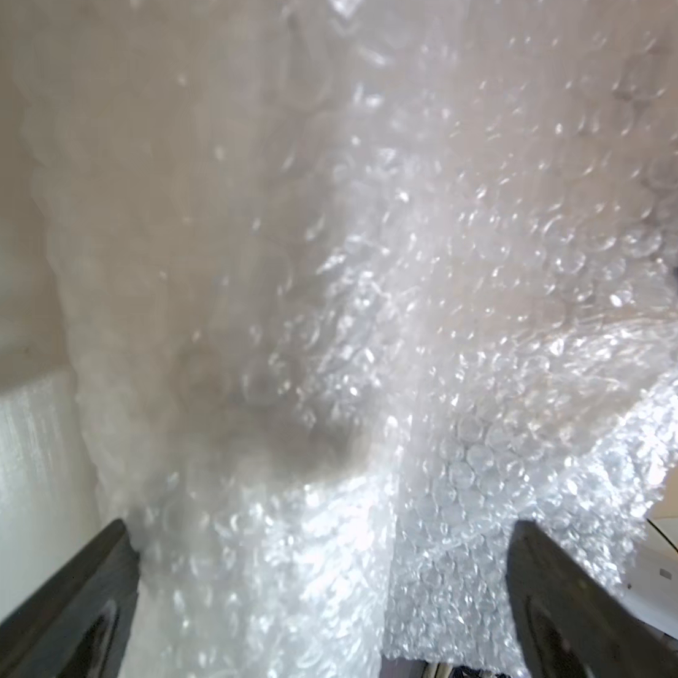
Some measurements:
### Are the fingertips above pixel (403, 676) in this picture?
Yes.

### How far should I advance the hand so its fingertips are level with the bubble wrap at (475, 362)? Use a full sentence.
The axial distance from the jaws to the bubble wrap is 4.9 centimetres.

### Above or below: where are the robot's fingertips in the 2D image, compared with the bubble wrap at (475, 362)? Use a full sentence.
The robot's fingertips appear below the bubble wrap at (475, 362) in the 2D image.

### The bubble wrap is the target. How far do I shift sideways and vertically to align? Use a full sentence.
You point straight at the bubble wrap after moving 4.9 centimetres to the right and 1.3 centimetres up.

